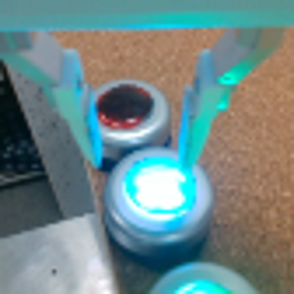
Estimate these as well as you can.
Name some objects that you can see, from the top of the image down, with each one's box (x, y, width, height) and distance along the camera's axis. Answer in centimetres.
1. black keyboard: [0, 63, 46, 123], 196.6 cm
2. silver round push light: [94, 80, 78, 81], 26.4 cm
3. silver round push light: [105, 147, 109, 112], 21.1 cm

